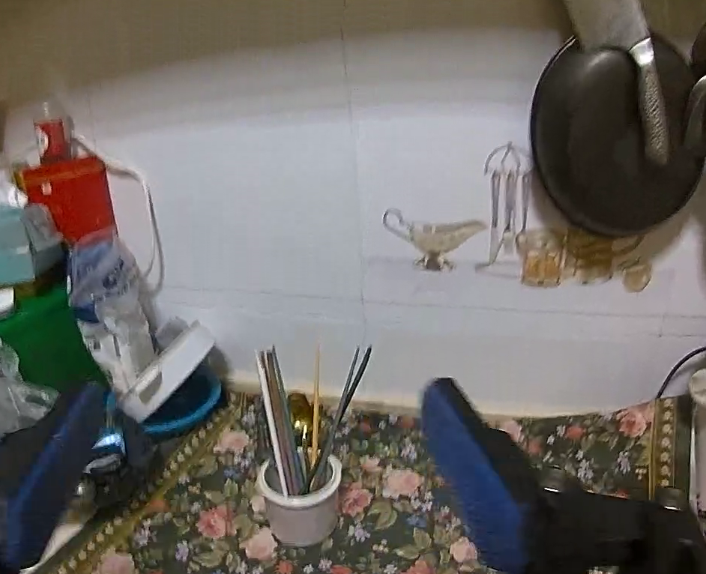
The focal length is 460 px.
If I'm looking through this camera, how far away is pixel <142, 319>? Around 667 mm.
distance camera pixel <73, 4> Around 560 mm.
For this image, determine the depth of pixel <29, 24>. Around 590 mm.
